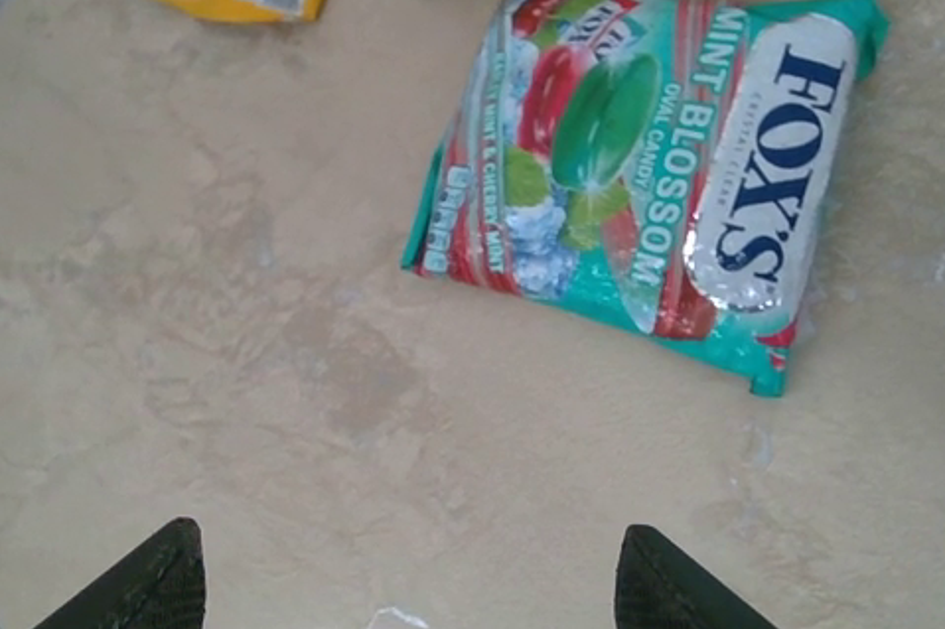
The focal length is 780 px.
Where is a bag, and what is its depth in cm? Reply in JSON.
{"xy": [648, 178], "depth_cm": 25.6}
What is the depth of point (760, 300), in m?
0.24
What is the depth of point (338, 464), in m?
0.31
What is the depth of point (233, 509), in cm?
32.3
